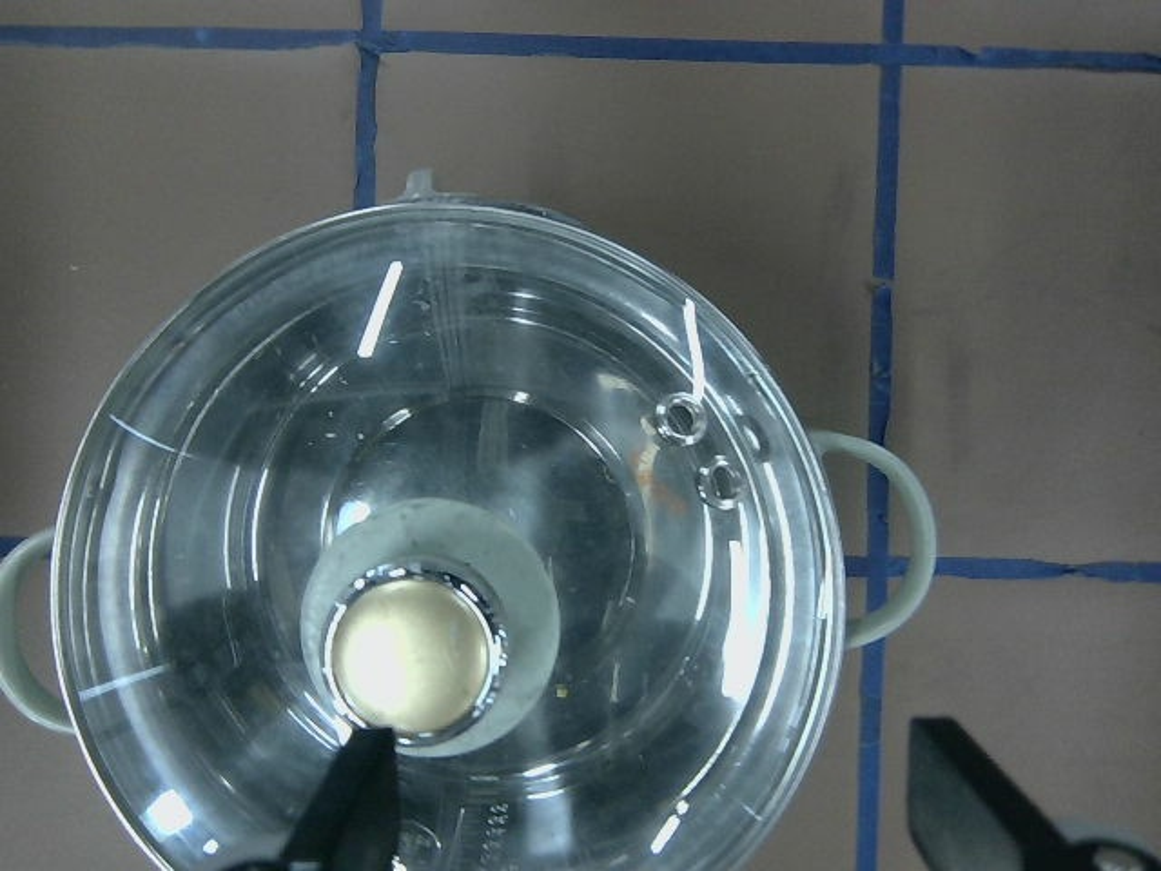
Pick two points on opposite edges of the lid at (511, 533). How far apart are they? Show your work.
Physical size: about 23.6 cm
Edges: (60, 533), (835, 533)
Size in the image = 835 - 60 = 775 px
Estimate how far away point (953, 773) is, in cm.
12.6
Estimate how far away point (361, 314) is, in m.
0.292
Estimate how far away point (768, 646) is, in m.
0.277
